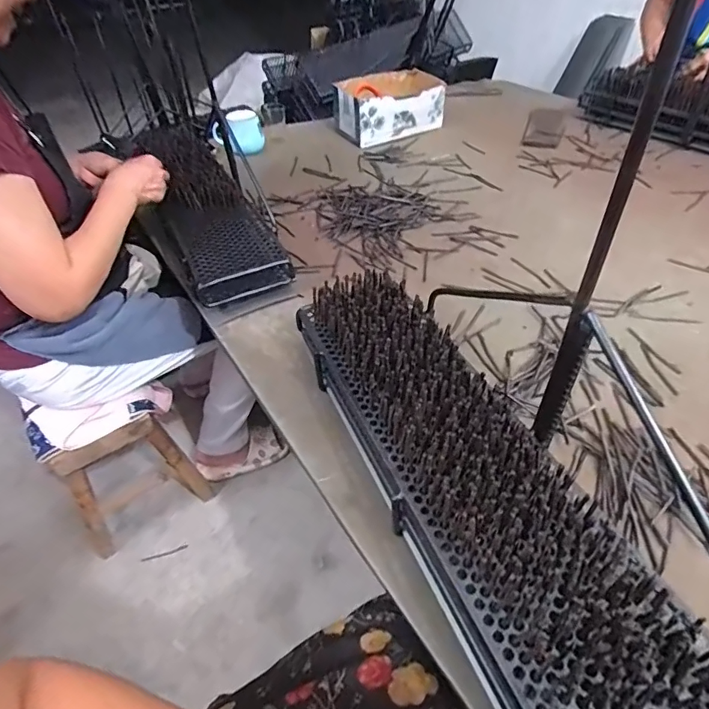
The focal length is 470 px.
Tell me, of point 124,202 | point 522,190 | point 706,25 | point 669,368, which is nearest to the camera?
point 669,368

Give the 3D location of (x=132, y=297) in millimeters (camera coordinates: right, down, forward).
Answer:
(-370, -95, 790)

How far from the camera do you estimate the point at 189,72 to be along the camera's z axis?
136.4 cm

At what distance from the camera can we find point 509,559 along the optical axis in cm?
36.2

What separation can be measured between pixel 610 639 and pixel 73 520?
1074 millimetres

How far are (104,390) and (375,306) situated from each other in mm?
512

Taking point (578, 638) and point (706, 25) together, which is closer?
point (578, 638)

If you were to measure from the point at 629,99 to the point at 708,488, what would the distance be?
1.102 metres

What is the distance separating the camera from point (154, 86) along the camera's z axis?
1543 mm

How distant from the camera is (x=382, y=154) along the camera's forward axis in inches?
47.43

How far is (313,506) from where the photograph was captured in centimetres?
101.8

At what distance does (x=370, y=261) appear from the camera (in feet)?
2.729

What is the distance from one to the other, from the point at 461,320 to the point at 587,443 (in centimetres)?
24.9

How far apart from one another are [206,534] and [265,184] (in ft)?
2.540

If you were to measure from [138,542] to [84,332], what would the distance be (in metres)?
0.530

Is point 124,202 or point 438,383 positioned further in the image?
point 124,202

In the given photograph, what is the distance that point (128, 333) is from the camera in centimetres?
76.1

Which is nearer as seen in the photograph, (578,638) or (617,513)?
(578,638)

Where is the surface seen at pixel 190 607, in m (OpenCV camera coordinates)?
(-0.312, 0.482, 0.905)

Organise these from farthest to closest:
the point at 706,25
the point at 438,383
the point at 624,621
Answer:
1. the point at 706,25
2. the point at 438,383
3. the point at 624,621

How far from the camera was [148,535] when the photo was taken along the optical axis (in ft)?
3.348

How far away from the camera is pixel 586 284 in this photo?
13.45 inches

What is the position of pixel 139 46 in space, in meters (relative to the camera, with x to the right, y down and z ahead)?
(-0.646, -0.924, 1.424)
